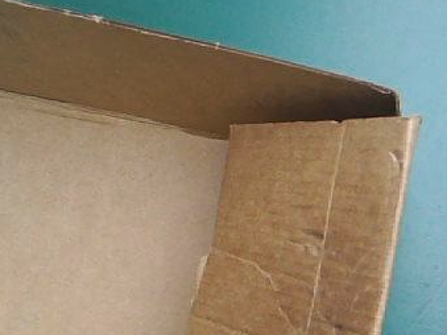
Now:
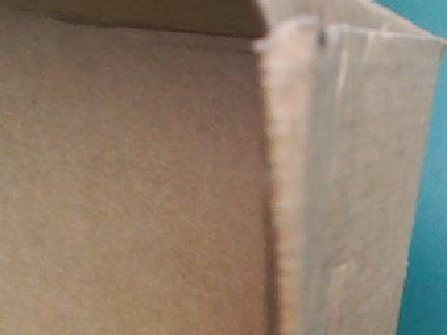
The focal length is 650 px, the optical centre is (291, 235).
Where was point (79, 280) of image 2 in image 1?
out of view
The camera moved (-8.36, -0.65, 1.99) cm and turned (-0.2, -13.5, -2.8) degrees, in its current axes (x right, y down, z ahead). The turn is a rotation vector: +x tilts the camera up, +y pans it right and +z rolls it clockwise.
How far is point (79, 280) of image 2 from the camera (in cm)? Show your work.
Same point in image 1: out of view, so can't triangulate
Depth ≈ 20.5 cm
